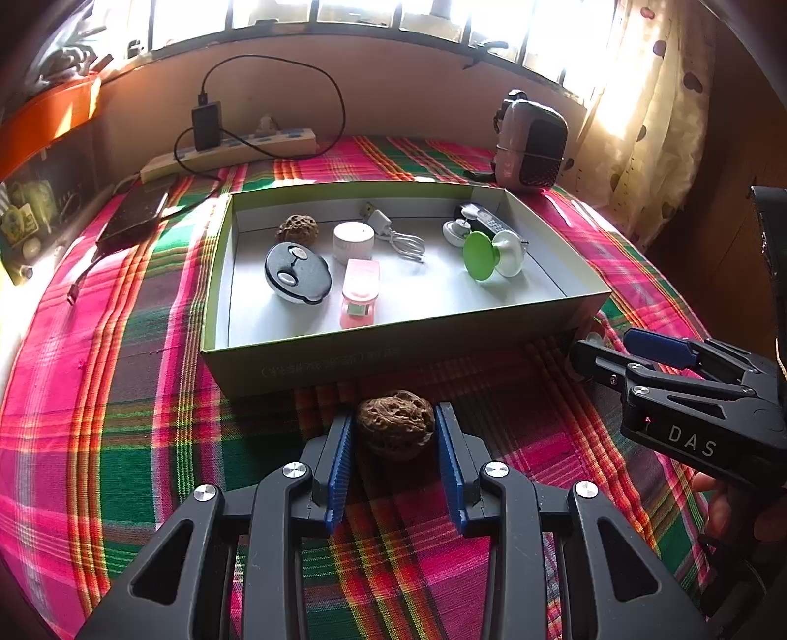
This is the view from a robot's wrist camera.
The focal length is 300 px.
From the camera, how far is the pink clip?
a. 0.228 m b. 0.513 m c. 0.342 m d. 0.152 m
d
To pick up the brown wrinkled walnut at x=394, y=423, how wide is it across?
a. 0.017 m b. 0.072 m c. 0.044 m d. 0.027 m
d
Which sits in front relative to the camera, the green-rimmed box or the brown wrinkled walnut at x=394, y=423?
a. the green-rimmed box b. the brown wrinkled walnut
b
